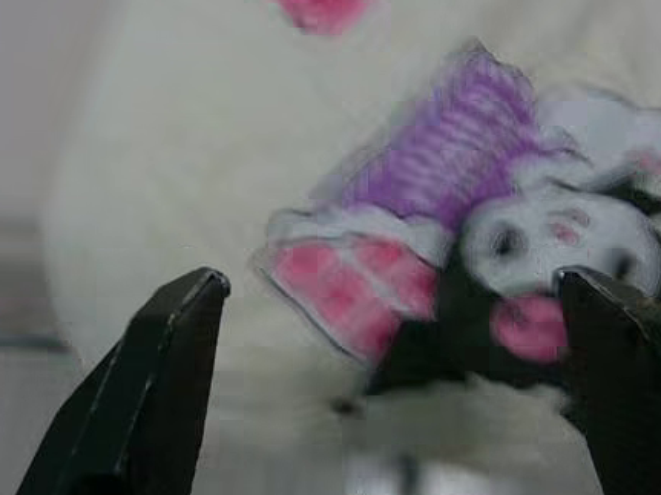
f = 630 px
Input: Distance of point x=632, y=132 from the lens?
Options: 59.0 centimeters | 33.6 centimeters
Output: 33.6 centimeters
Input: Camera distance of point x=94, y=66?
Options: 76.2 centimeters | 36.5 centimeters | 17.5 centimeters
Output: 36.5 centimeters
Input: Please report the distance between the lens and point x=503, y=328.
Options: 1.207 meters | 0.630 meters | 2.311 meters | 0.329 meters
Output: 0.329 meters
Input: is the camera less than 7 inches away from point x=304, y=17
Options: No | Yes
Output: No
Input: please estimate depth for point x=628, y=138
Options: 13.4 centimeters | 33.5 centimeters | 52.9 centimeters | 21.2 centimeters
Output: 33.5 centimeters
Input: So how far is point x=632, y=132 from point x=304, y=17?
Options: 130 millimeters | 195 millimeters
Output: 195 millimeters
